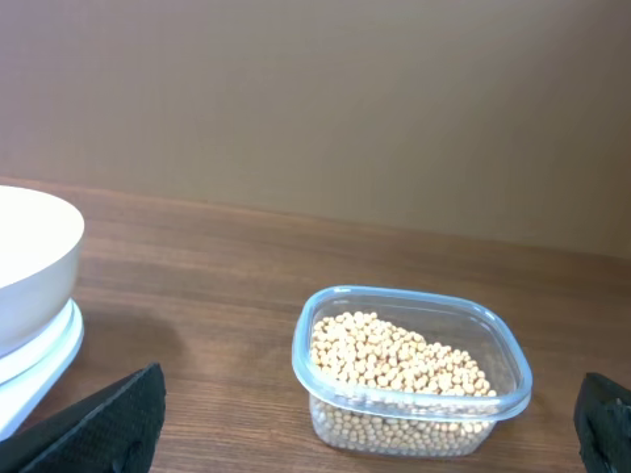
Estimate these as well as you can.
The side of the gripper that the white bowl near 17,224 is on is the left.
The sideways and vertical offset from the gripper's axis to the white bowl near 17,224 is 27.4 cm left and 5.6 cm down.
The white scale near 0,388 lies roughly 28.5 cm from the fingertips.
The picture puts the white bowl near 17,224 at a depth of 32.5 cm.
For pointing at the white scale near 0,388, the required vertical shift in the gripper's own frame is down.
